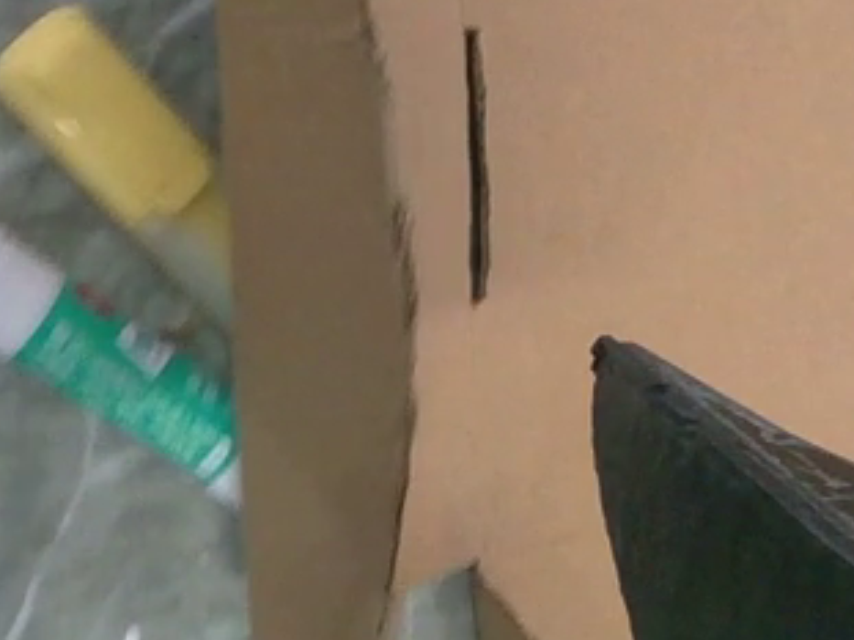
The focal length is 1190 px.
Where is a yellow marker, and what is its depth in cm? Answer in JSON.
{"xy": [75, 89], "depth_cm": 22.8}
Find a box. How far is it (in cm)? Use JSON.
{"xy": [841, 48], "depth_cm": 30.7}
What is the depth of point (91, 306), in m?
0.228
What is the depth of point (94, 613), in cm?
24.0
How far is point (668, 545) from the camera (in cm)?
11.6
